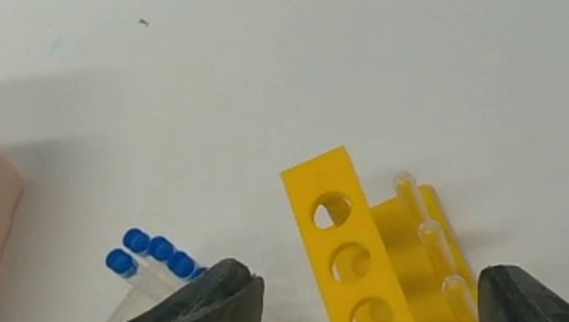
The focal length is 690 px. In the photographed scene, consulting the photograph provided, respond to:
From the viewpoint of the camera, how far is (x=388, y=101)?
1.617 ft

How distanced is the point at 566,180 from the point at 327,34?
0.22 meters

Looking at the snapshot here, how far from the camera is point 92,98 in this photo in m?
0.59

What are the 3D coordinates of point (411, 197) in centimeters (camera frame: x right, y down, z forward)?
(7.0, 2.0, 37.1)

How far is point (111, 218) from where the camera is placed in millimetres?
527

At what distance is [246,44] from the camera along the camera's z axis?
1.863 ft

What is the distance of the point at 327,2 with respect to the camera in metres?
0.56

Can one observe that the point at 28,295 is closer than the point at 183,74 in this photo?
Yes

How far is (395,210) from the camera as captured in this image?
368 millimetres

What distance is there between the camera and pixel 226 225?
0.49 m

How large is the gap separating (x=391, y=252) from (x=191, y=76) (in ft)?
0.92

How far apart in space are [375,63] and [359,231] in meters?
0.20

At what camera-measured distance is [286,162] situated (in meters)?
0.50

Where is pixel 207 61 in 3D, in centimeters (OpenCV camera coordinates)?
(-5.9, -7.9, 57.2)

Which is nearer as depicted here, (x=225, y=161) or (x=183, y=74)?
(x=225, y=161)

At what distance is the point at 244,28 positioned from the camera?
576 millimetres

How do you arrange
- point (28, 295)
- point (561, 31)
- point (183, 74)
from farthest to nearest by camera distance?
1. point (183, 74)
2. point (28, 295)
3. point (561, 31)

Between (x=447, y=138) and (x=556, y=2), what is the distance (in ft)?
0.44

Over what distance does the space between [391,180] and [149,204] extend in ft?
0.59

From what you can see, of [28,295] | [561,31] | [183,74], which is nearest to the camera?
[561,31]

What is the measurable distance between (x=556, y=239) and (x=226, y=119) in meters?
0.26

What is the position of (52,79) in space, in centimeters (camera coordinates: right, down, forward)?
(-19.5, -6.9, 62.3)

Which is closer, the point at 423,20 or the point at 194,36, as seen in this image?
the point at 423,20
